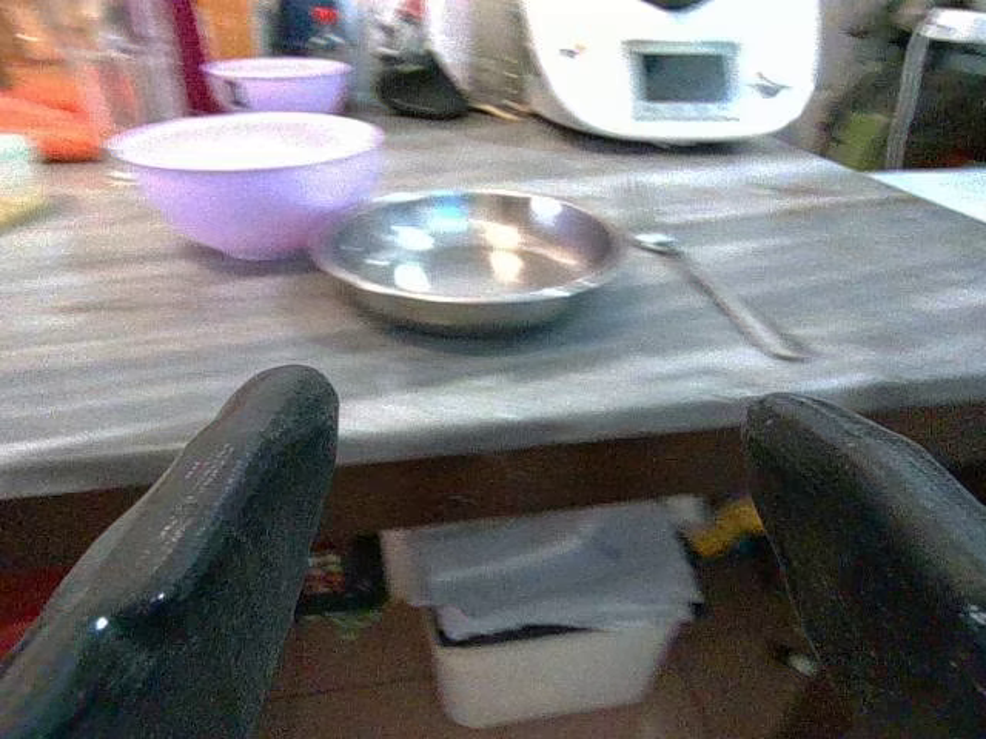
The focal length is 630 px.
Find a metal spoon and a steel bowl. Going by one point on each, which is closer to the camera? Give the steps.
Metal spoon: pixel (764, 337), depth ~ 30.8 cm
Steel bowl: pixel (478, 260), depth ~ 36.0 cm
Comparison: 30.8 < 36.0
Answer: metal spoon
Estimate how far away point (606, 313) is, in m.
0.326
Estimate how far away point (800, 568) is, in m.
0.083
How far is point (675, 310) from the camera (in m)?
0.331
